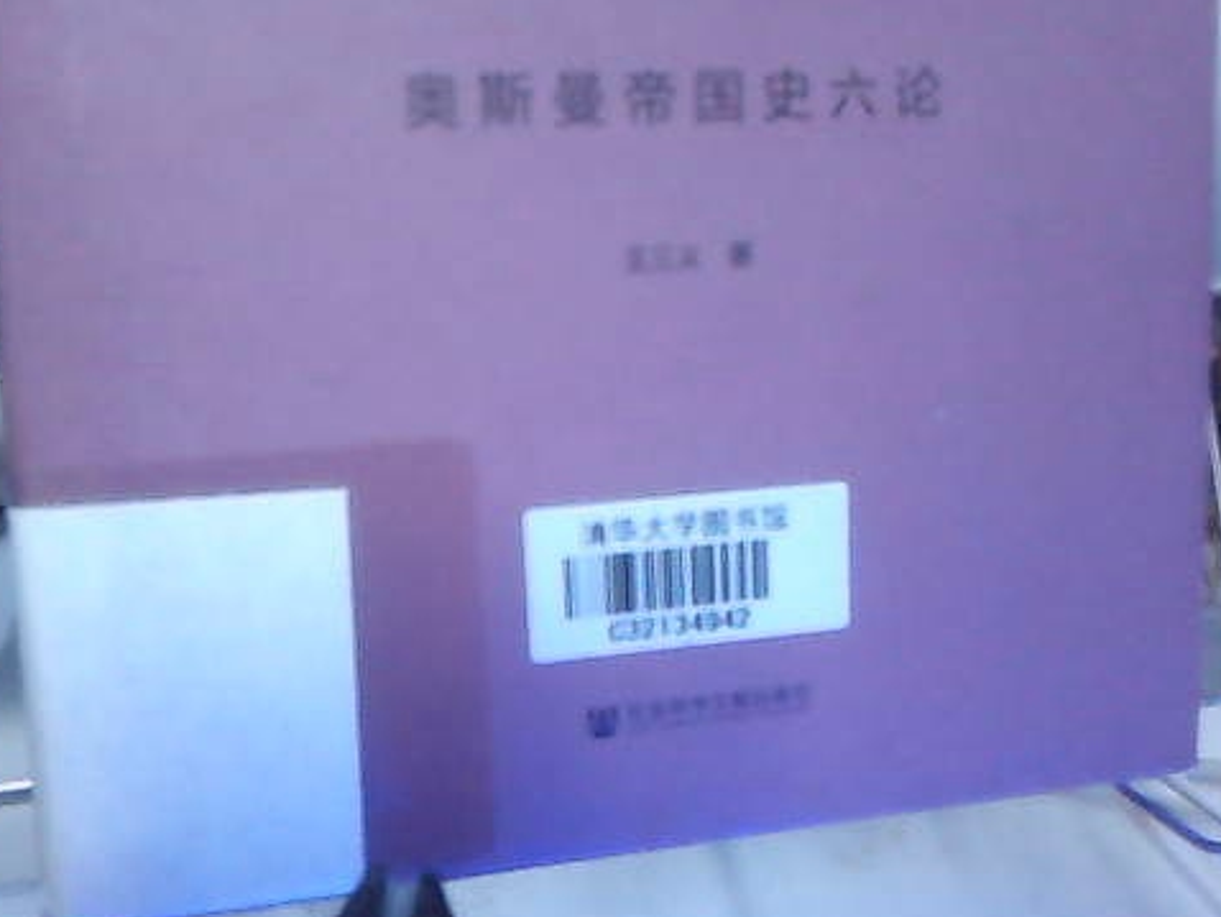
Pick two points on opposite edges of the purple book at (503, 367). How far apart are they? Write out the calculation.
Actual size ≈ 13.5 cm
Edges: (1, 367), (1206, 367)
Size in the image = 1206 - 1 = 1205 px
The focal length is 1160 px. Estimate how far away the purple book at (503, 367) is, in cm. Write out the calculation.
Distance = focal length * actual size / size in the image = 1160 * 13.5 / 1205 = 13.0 cm
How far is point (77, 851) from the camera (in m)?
0.120
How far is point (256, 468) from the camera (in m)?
0.117
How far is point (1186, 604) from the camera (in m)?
0.144
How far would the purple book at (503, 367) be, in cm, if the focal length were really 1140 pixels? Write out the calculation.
Distance = focal length * actual size / size in the image = 1140 * 13.5 / 1205 = 12.8 cm
